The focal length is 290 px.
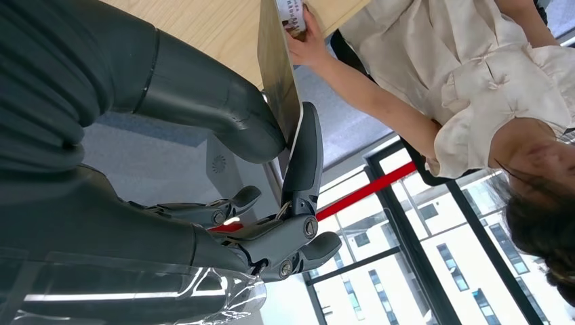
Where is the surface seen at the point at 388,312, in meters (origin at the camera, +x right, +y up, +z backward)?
(1.171, -1.673, -3.313)

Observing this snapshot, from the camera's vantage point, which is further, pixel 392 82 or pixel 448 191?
pixel 448 191

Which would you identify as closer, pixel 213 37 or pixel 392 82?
pixel 213 37

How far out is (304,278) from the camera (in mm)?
3943

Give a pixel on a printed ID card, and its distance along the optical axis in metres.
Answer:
[293, 13], 0.489 metres

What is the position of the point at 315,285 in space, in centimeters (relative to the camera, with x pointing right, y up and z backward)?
(39.0, -158.8, -388.0)

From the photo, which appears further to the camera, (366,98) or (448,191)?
(448,191)

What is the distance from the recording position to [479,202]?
308.5cm

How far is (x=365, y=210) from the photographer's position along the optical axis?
3.748 m

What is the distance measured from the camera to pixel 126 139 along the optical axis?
1837mm

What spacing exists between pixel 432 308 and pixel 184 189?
108.45 inches

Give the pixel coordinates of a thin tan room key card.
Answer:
(278,75)

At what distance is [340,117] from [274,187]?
1.301 m

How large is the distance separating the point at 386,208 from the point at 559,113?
3.016 metres

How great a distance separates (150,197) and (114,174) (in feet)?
1.859

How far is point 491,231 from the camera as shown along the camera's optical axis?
295.0 centimetres

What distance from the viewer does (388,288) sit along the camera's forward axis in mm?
3368

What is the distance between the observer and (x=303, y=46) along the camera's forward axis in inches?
22.15

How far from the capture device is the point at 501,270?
9.208ft
